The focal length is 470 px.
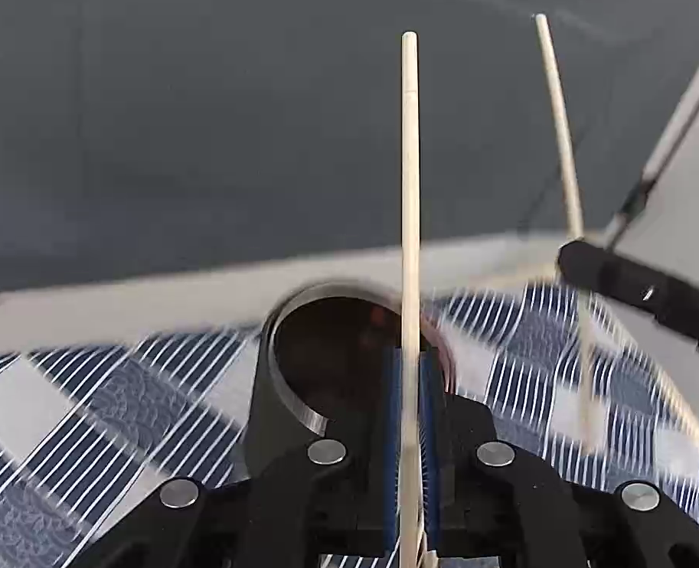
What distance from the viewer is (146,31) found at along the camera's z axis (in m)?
0.257

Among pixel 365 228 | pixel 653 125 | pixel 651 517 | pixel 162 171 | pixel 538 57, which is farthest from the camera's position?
pixel 653 125

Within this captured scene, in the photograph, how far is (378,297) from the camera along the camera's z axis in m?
0.281

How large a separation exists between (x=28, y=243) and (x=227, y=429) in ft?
0.761

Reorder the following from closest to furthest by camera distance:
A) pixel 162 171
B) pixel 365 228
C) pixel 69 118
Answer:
pixel 69 118 < pixel 162 171 < pixel 365 228

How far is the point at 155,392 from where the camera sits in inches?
14.30

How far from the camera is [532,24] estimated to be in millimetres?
364

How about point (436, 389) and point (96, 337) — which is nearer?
point (436, 389)

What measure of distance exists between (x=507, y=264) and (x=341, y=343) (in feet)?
1.462

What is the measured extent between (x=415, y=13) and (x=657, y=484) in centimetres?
53.3

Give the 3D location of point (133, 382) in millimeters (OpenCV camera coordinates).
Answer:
(-184, 85, 362)

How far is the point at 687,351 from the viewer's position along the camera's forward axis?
68.0cm

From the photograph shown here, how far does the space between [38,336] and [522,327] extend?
50.7 cm

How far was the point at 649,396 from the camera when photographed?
0.497 metres

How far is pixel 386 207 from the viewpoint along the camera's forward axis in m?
0.490

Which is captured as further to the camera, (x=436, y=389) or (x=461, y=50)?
(x=461, y=50)

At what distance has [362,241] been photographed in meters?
0.517

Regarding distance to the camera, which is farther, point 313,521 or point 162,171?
point 162,171

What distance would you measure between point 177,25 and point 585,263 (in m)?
0.282

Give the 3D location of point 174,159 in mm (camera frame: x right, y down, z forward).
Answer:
(-140, -95, 343)

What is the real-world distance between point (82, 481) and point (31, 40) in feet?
1.007

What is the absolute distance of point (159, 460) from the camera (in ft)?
1.063

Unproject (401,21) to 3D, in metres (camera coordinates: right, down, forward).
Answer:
(0.036, -0.204, 0.323)
